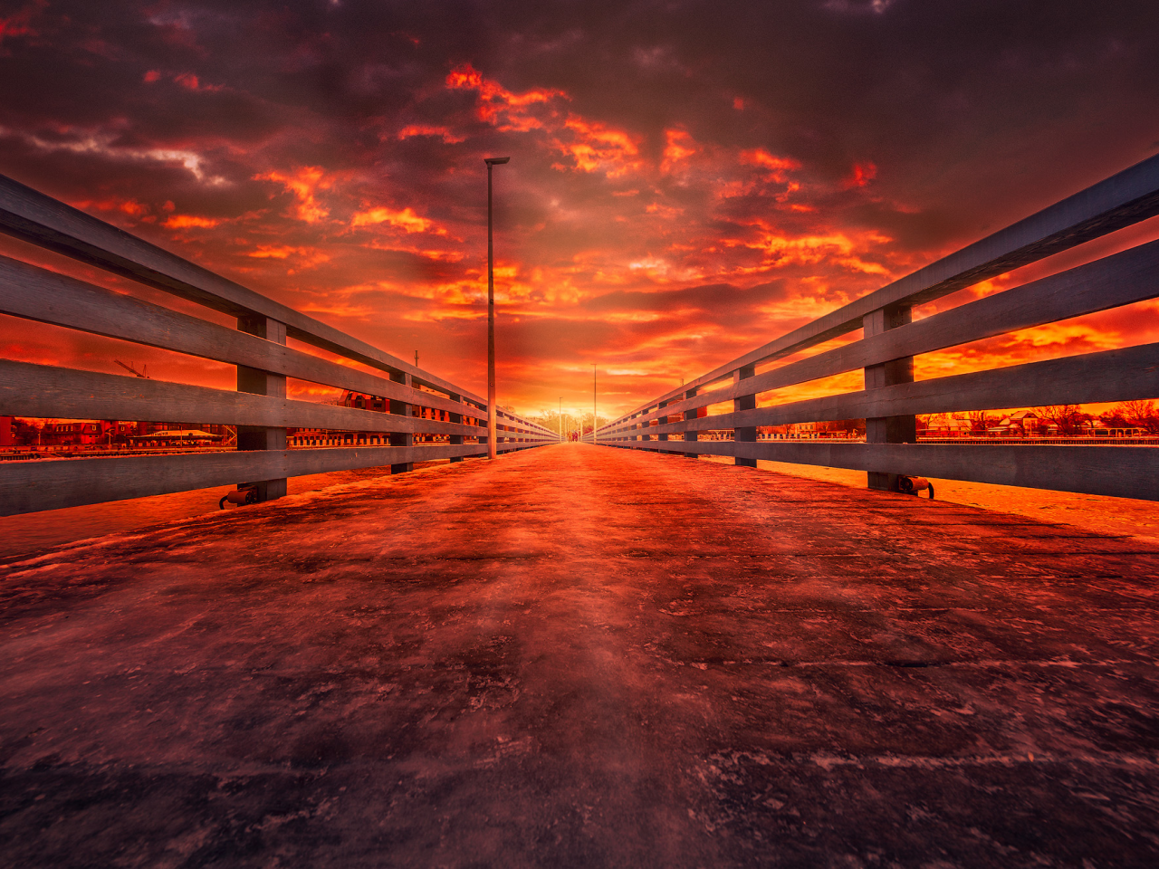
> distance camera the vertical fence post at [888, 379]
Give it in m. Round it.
3.38 m
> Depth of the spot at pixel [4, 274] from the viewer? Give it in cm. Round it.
209 cm
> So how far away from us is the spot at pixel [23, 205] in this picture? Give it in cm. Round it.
219 cm
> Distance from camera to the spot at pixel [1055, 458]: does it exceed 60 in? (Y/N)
Y
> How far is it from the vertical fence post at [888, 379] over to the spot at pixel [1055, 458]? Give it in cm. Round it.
112 cm
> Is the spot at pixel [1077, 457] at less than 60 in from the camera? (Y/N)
N
